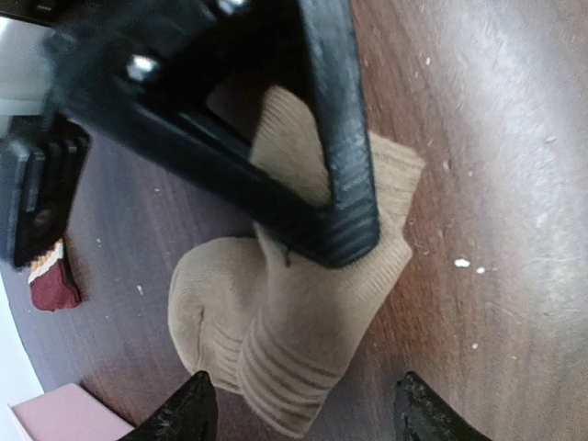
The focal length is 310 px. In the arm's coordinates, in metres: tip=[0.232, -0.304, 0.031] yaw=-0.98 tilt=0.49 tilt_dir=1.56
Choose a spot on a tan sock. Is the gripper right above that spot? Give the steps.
Tan sock: at (302, 312)
Where the gripper would land: (305, 390)
Error right in the image ≈ 0.003 m
Error up in the image ≈ 0.033 m
Image right, in the arm's axes = (cos(yaw), sin(yaw)) = (cos(-0.98), sin(-0.98)) = (0.557, -0.830)
Image up, in the arm's axes = (-sin(yaw), cos(yaw)) = (0.830, 0.557)
Move = error right · image right + error up · image up = 0.003 · (0.557, -0.830) + 0.033 · (0.830, 0.557) = (0.029, 0.016) m
Target = tip + move = (0.232, -0.304) + (0.029, 0.016) = (0.261, -0.288) m
Distance to move = √(0.029² + 0.016²) = 0.033 m
Lined up (within 0.02 m)? 0.033 ≥ 0.02, so no
